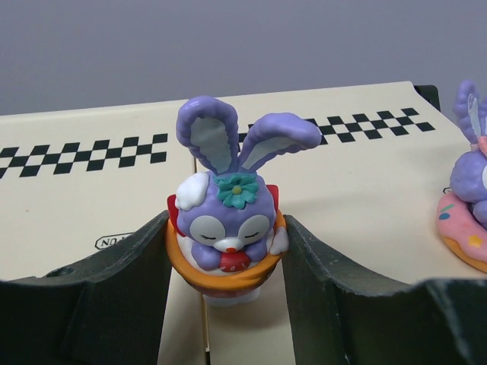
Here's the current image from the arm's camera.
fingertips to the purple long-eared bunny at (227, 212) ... 4.2 centimeters.
